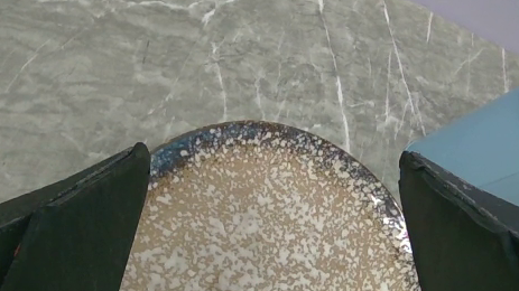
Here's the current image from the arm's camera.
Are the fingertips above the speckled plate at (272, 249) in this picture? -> yes
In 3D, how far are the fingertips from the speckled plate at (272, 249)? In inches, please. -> about 7.1 inches
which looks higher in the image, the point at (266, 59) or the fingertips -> the point at (266, 59)
